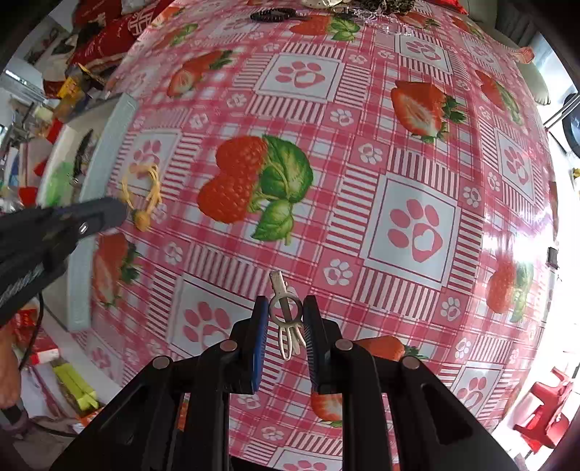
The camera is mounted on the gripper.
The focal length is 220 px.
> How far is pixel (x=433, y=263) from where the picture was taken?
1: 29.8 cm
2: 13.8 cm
2
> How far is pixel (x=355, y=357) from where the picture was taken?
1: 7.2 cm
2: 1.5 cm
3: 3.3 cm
1
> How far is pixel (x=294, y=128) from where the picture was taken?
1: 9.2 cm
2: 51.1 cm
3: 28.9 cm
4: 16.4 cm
4
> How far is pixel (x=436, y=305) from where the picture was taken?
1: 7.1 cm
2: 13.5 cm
2
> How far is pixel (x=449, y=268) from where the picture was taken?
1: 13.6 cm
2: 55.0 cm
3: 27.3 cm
1
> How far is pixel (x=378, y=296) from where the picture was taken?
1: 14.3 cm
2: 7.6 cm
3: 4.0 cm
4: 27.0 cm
1
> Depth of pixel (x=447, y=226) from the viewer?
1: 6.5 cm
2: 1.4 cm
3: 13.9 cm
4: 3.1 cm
3
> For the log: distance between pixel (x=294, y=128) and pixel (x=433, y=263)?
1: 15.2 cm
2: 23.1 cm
1
